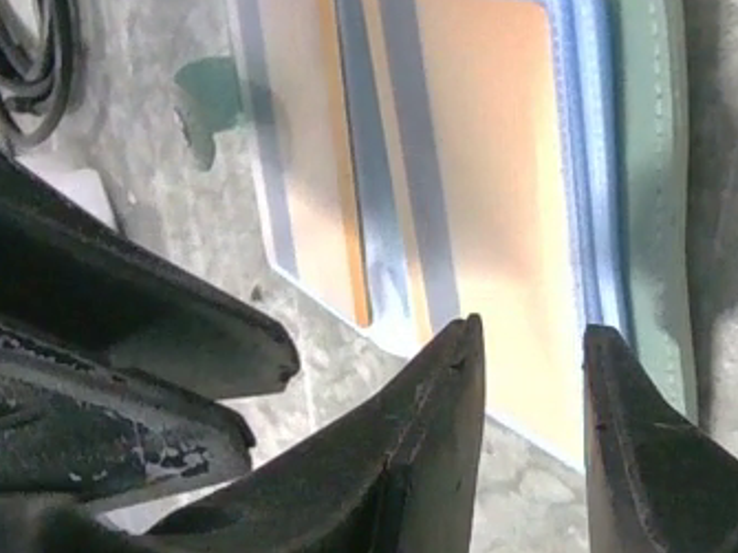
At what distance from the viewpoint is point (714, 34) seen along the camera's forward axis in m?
0.128

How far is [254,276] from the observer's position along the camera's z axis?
0.321 metres

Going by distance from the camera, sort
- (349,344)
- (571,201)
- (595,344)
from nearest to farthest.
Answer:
1. (595,344)
2. (571,201)
3. (349,344)

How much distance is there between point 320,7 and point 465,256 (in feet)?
0.205

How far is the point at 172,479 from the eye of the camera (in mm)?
185

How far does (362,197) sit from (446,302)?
0.109 ft

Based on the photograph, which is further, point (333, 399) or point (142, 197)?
point (142, 197)

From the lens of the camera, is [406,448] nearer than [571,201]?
Yes

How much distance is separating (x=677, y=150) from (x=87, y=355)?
0.106 metres

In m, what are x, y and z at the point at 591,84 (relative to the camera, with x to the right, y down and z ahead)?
(0.033, -0.029, 0.138)

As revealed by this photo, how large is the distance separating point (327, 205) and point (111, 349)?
60mm

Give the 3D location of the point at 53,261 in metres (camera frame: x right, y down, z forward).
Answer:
(-0.058, -0.003, 0.198)

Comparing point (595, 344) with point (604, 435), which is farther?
point (595, 344)

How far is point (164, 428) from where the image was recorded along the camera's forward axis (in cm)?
17.9

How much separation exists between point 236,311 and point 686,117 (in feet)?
0.327

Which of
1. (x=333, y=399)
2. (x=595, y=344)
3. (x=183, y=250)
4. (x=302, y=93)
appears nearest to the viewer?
(x=595, y=344)

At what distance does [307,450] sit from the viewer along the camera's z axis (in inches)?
3.80

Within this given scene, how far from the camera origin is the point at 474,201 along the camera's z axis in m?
0.178

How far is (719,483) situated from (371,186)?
0.141 m

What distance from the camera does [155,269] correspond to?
198mm

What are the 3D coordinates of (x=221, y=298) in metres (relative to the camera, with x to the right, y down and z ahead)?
(-0.028, 0.004, 0.200)

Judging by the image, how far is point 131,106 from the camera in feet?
1.222

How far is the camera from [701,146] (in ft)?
0.450
